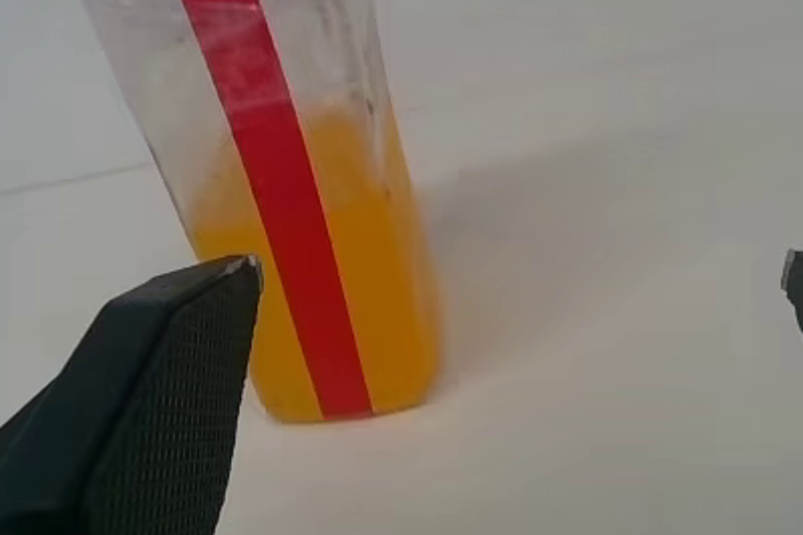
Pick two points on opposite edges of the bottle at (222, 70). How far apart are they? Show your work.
True size ≈ 4.5 cm
Edges: (124, 91), (376, 38)
Size in pixels = √((376 − 124)² + (91 − 38)²) = 258 px
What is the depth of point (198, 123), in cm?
14.1
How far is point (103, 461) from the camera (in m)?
0.06
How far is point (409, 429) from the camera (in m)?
0.19
